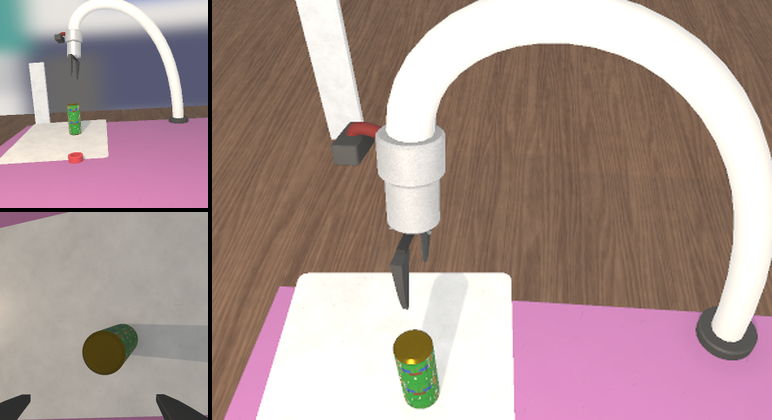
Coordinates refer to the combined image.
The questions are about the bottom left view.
Input: Of the surface at (49, 376) and the can seen at (109, 348), which one is farther from the camera?
A) the can seen at (109, 348)
B) the surface at (49, 376)
Output: B
Input: the depth at the surface at (1, 246)?
A) 99.2 cm
B) 466.1 cm
C) 45.8 cm
D) 215.0 cm
Output: C
Input: distance camera the surface at (106, 234)
A) 78.3 cm
B) 20.8 cm
C) 40.3 cm
D) 10.7 cm
Output: C
Input: Say the depth of the surface at (78, 217).
A) 41.5 cm
B) 9.1 cm
C) 19.5 cm
Output: A
